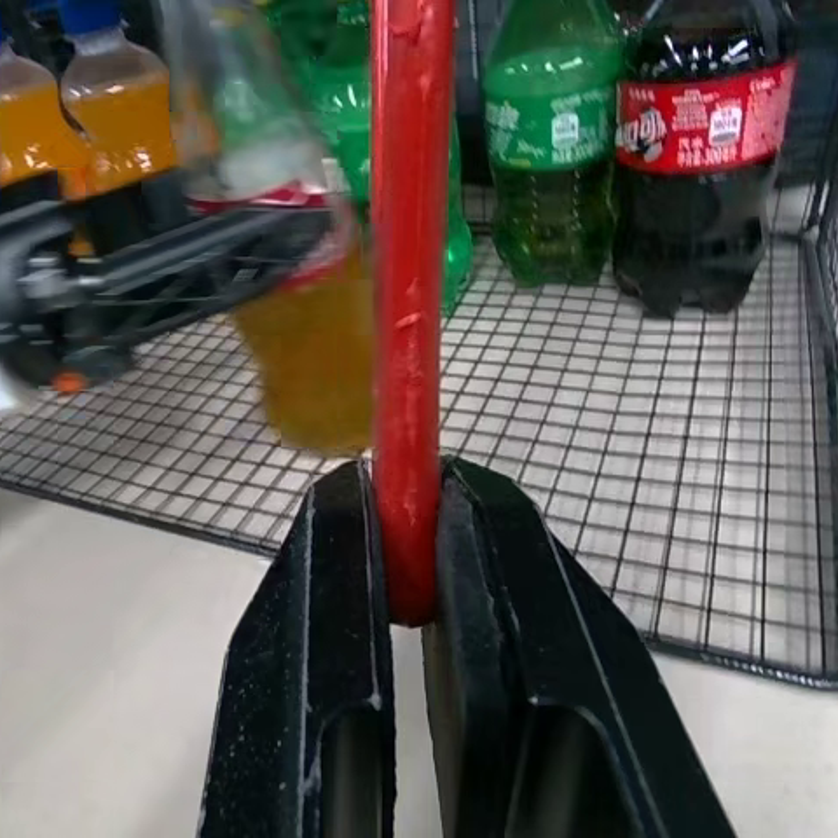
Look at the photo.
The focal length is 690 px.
Check whether the label @ x=680, y=126 measures more than 0.07 m from side to side. Yes or no? No
What's the camera depth reading for the label @ x=680, y=126? Measure in m. Tell me briefly. Measured from the camera, the label @ x=680, y=126 is 0.257 m away.
Say which is nearer to the lens: the bottle @ x=707, y=86 or the red bar @ x=412, y=30. Answer in a sentence. Checking the bottle @ x=707, y=86 against the red bar @ x=412, y=30, the one with less depth is the red bar.
how far the label @ x=680, y=126 from the red bar @ x=412, y=30
Measure in m. Answer in a sentence. The red bar @ x=412, y=30 lies at a distance from the label @ x=680, y=126 of about 0.237 m.
